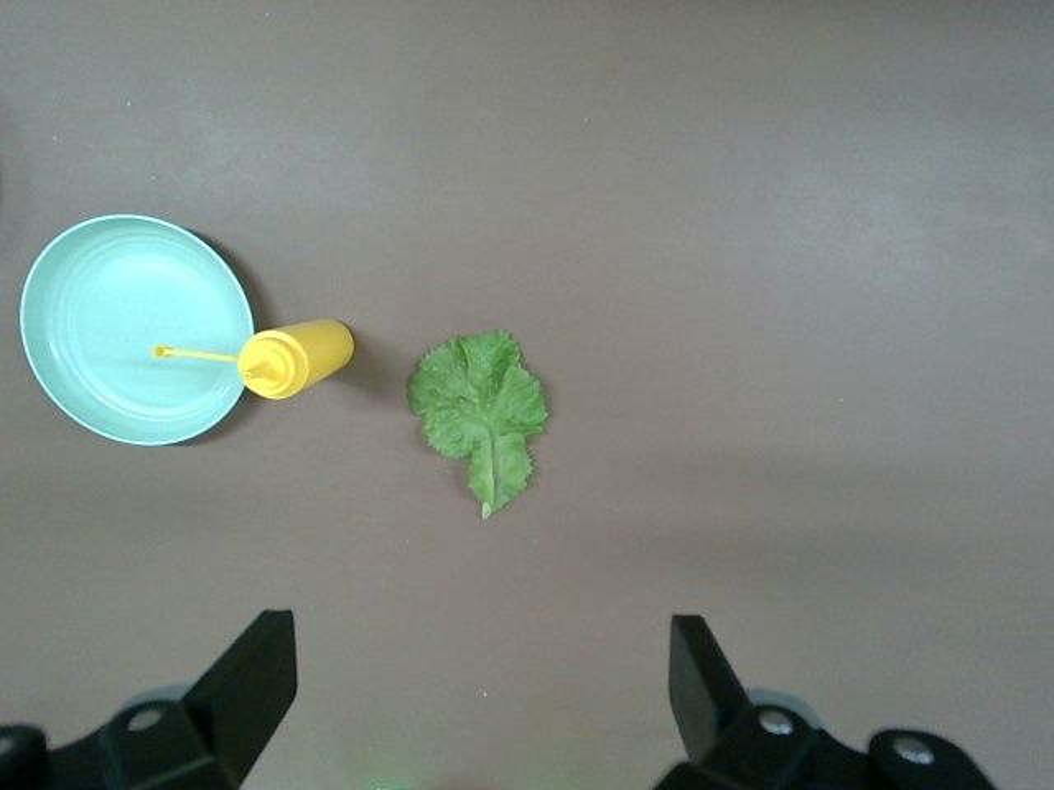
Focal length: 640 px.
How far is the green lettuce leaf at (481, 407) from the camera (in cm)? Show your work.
True size ≈ 14.8 cm
Opposite edges: (445, 345), (526, 484)
Size in the image = √((526 - 445)² + (484 - 345)²) = 161 px
Distance from the camera = focal length × true size / size in the image = 640 × 14.8 / 161 = 58.8 cm
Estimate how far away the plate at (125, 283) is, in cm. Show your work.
True size ≈ 19.7 cm
Opposite edges: (116, 441), (153, 220)
Size in the image = √((153 - 116)² + (441 - 220)²) = 224 px
Distance from the camera = focal length × true size / size in the image = 640 × 19.7 / 224 = 56.3 cm
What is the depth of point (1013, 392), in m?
0.590
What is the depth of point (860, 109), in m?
0.543
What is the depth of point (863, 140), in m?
0.548
